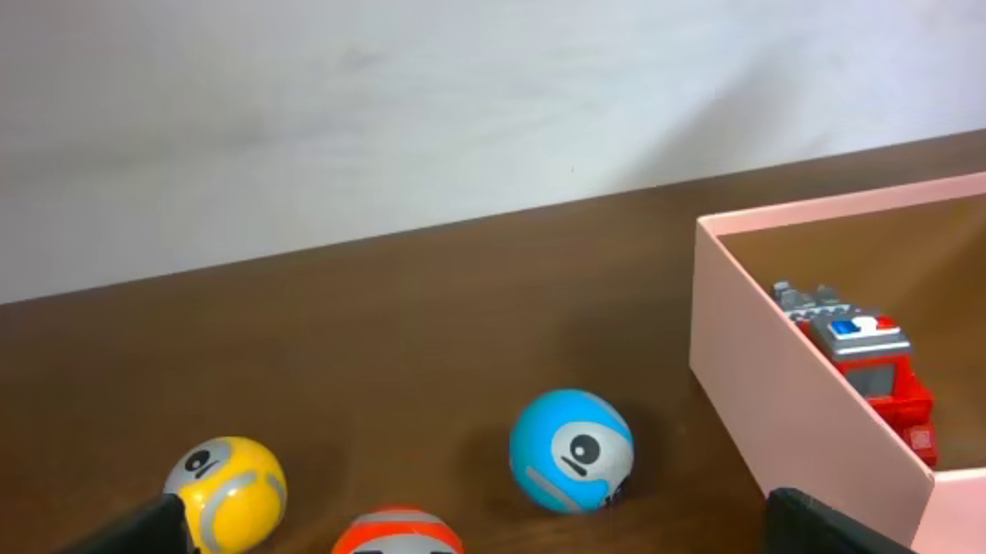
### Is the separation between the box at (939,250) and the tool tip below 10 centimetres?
no

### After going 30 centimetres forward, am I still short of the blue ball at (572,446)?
no

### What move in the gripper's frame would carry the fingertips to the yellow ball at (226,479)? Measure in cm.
left 11.9 centimetres / down 11.9 centimetres / forward 14.3 centimetres

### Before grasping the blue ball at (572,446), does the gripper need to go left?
no

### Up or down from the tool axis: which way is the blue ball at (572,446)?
down

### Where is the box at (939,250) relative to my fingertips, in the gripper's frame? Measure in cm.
right 25.8 centimetres / down 4.2 centimetres / forward 24.4 centimetres

